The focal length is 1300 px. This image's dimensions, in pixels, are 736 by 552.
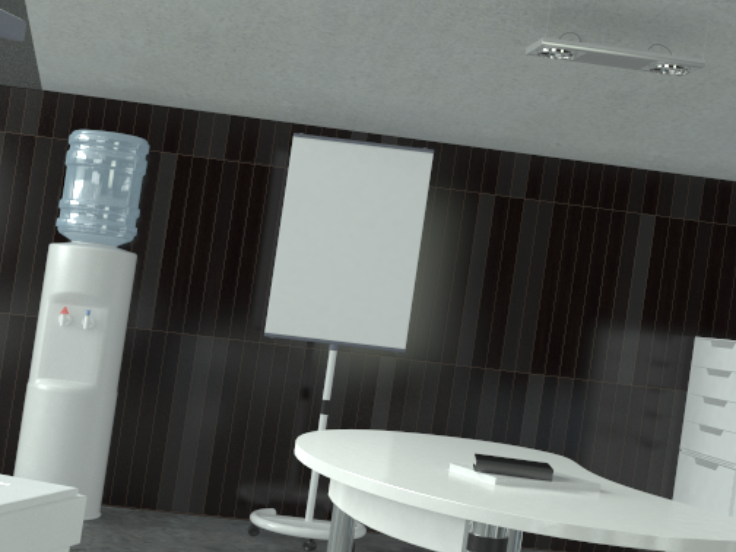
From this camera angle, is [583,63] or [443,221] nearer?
[583,63]

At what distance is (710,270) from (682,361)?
49 centimetres

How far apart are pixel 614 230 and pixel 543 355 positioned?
0.74 m

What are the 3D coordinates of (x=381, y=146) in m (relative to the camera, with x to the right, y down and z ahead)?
(0.06, -0.61, 6.09)

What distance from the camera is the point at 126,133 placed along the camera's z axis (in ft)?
20.6

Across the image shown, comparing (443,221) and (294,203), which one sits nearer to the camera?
(294,203)

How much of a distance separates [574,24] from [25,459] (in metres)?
3.06

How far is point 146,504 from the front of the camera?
6.31 m

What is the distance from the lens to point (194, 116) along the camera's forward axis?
6355 mm

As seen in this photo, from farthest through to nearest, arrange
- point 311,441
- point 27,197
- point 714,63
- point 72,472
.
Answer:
point 27,197 > point 72,472 > point 714,63 > point 311,441

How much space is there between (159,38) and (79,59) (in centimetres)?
54

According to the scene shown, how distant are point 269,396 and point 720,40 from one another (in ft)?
9.02

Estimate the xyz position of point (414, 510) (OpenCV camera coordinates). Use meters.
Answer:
(0.10, 0.52, 2.89)

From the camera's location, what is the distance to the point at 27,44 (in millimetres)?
6226

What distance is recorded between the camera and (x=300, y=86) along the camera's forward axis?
5.87 m

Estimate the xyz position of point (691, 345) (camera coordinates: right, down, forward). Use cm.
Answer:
(165, 35, 677)

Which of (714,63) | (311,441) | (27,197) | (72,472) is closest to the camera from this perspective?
(311,441)

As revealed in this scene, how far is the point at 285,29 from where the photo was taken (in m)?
5.19

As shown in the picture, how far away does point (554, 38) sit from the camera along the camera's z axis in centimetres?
465

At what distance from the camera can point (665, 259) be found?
6746 millimetres

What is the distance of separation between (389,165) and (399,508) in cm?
333

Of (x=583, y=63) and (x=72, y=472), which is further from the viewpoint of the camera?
(x=72, y=472)

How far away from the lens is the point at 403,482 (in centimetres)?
287
